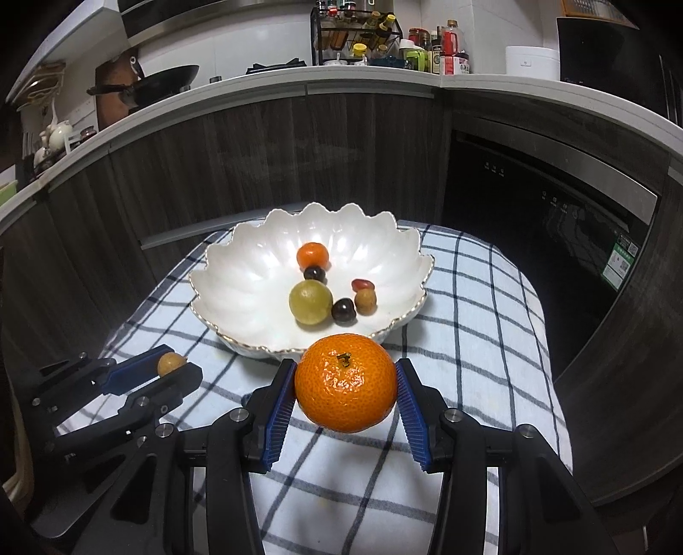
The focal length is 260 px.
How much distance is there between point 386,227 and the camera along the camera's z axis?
1.177 feet

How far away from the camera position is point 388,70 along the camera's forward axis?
1.571 feet

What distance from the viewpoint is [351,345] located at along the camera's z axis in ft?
0.351

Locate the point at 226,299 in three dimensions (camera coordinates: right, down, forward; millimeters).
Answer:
(-147, 6, 305)

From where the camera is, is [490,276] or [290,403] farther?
[490,276]

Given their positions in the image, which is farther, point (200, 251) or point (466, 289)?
point (200, 251)

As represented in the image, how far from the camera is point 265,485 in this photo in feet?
0.535

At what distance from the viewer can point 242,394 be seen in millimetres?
233

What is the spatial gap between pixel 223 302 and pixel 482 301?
327mm

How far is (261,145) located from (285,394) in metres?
0.668

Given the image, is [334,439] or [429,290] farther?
[429,290]

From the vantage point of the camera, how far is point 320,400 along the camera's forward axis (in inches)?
3.79

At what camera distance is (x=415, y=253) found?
12.21 inches

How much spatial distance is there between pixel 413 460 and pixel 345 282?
235 mm

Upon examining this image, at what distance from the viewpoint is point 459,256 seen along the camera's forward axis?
0.389m

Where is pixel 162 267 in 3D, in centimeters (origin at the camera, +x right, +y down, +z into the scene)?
(-60.2, -9.0, 71.4)

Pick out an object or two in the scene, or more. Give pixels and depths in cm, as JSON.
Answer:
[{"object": "large orange", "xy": [345, 382], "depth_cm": 9.6}]

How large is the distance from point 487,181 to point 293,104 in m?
0.515
